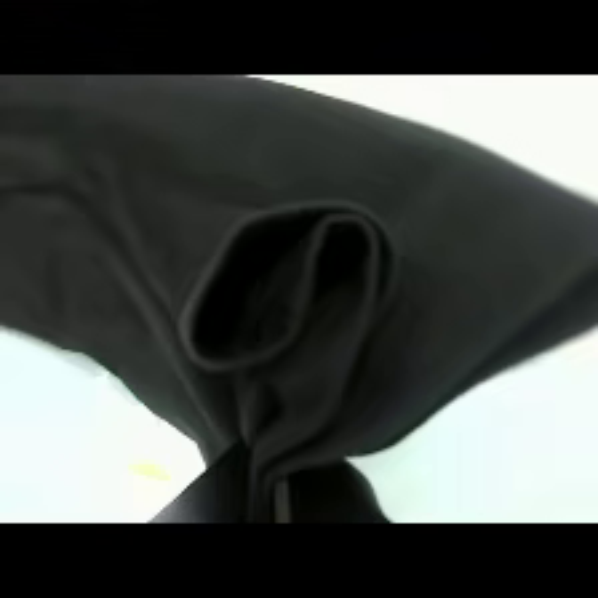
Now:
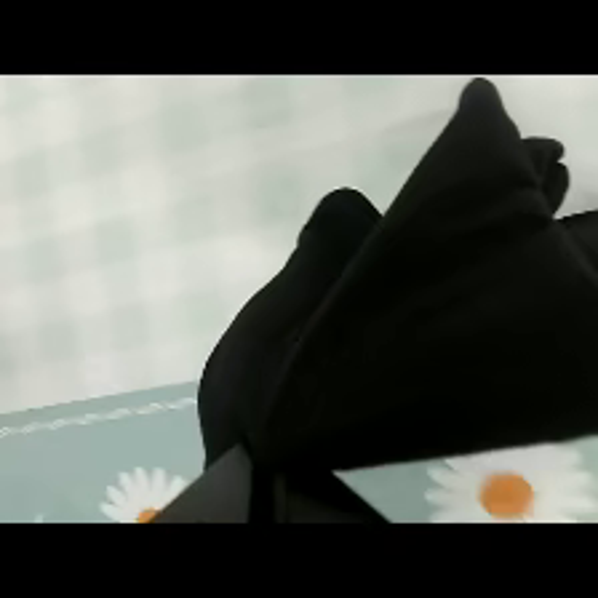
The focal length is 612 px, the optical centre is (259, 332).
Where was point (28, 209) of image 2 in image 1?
out of view
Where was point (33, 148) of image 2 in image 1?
out of view
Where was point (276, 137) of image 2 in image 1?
out of view
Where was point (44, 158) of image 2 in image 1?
out of view
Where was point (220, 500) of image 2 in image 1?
on the gripper
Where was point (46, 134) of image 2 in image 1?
out of view
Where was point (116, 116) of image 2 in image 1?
out of view
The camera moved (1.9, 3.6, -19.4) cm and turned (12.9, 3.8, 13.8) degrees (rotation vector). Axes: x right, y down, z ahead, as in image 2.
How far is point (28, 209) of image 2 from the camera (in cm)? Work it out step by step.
In image 1: out of view, so can't triangulate
Depth by eye ~ 57.5 cm
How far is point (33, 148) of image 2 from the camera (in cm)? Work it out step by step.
In image 1: out of view, so can't triangulate
Depth by eye ~ 56.5 cm
